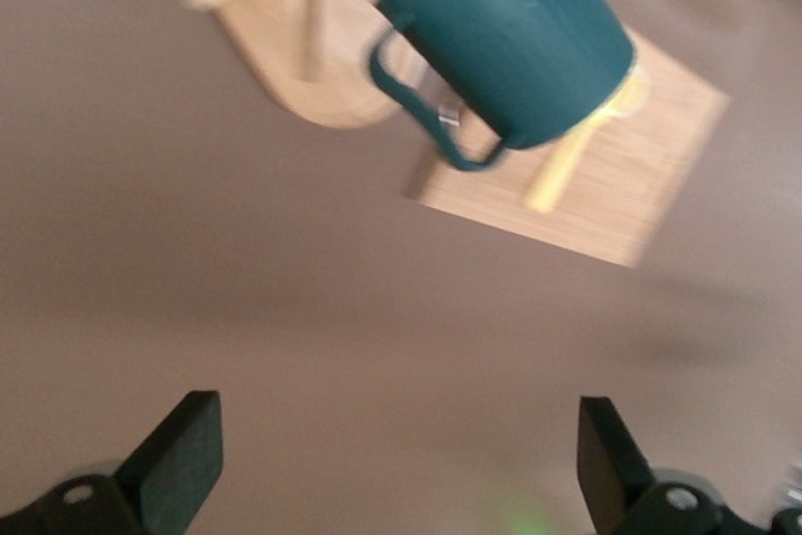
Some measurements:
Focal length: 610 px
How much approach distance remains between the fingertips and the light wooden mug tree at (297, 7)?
12.2 in.
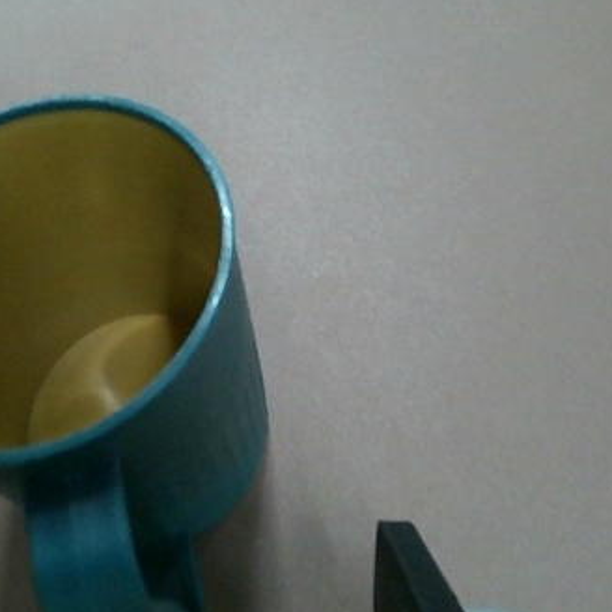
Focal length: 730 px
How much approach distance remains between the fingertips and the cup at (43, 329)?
2.0 in.
